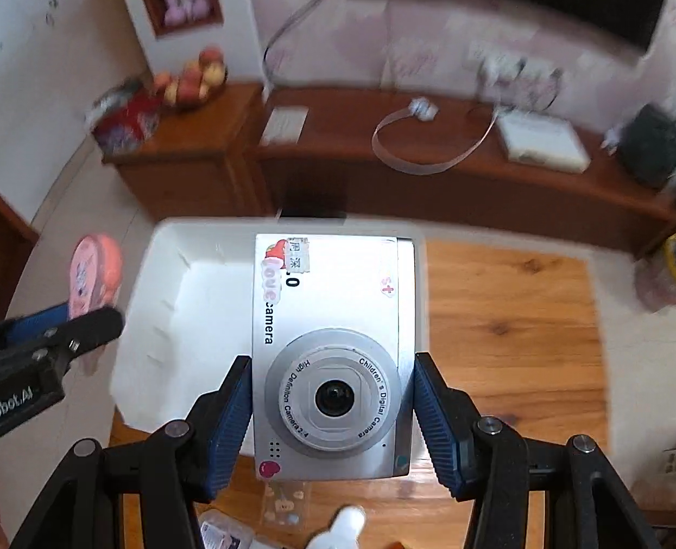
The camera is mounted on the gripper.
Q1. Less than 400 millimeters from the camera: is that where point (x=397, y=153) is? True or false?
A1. false

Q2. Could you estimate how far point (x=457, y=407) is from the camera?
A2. about 84 millimeters

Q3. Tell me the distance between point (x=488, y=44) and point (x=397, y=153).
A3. about 534 millimeters

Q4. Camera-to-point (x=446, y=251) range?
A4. about 425 millimeters

